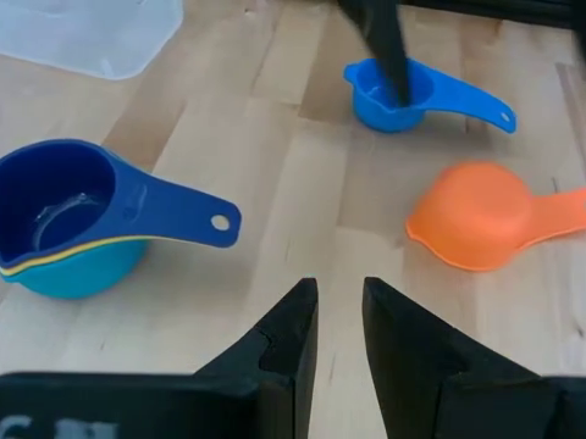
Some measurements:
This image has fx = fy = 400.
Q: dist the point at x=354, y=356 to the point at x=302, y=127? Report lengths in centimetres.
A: Roughly 18.6 cm in a straight line.
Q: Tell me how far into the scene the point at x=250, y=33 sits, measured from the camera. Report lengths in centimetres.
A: Roughly 39.4 cm.
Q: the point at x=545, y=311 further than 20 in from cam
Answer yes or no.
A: No.
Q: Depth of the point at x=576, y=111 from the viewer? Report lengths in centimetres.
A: Looks like 35.1 cm.
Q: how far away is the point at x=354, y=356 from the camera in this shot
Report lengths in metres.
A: I'd say 0.226 m.
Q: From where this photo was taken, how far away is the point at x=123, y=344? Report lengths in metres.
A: Depth: 0.225 m.
